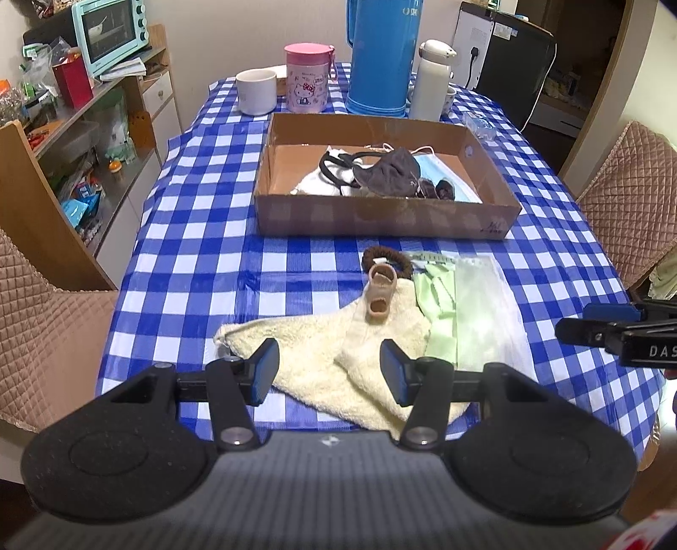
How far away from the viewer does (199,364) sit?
280 millimetres

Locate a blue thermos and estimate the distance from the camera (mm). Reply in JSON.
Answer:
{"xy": [381, 55], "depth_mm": 493}

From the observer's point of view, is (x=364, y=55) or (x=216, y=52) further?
(x=216, y=52)

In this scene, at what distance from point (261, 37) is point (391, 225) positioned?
45.65 inches

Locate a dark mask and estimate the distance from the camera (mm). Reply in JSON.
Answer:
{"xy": [387, 171], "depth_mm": 386}

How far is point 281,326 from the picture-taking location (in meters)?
0.289

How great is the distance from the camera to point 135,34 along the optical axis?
0.803m

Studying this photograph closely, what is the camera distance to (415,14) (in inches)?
16.85

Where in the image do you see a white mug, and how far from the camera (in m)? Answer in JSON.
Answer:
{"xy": [256, 91], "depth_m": 0.534}

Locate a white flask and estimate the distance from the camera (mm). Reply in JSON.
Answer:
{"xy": [430, 80], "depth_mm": 517}

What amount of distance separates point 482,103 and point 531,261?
609 mm

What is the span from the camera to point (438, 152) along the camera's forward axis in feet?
1.722

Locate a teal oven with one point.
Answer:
(110, 36)

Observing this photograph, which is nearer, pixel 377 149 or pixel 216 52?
pixel 377 149

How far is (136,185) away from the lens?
0.958 m

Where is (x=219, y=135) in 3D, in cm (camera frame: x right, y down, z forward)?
(-20.0, -24.2, 51.4)

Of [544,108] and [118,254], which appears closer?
[118,254]

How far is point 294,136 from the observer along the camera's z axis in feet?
1.621

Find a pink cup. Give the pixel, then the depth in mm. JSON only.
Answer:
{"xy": [306, 78], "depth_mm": 534}

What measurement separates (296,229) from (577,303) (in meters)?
0.407

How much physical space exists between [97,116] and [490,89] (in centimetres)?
144.2

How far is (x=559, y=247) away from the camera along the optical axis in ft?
1.355

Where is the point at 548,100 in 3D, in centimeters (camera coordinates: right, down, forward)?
(226.0, -173.7, 232.6)
